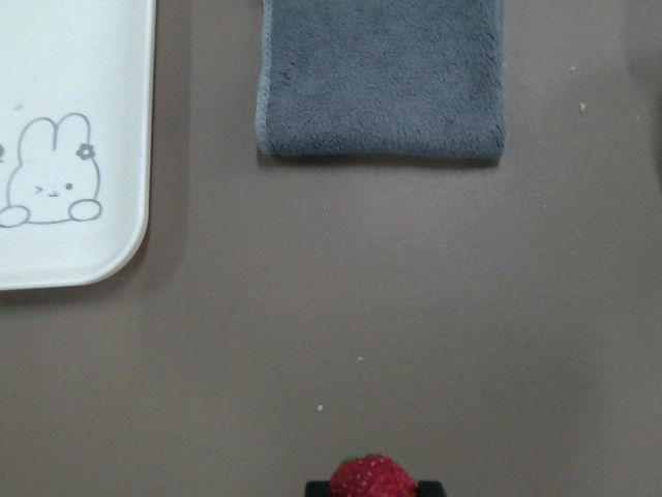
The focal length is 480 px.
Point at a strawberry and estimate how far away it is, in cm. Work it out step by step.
Location: (373, 475)
Edges: (332, 475), (409, 475)
Span in the image = 409 − 332 = 77 px
Real span ≈ 2.5 cm
Distance from the camera = focal length × real span ÷ span in the image = 480 × 2.5 ÷ 77 = 15.6 cm
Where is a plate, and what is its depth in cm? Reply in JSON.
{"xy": [77, 61], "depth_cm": 27.6}
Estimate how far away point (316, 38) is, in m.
0.254
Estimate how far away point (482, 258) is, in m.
0.229
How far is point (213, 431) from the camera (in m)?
0.223
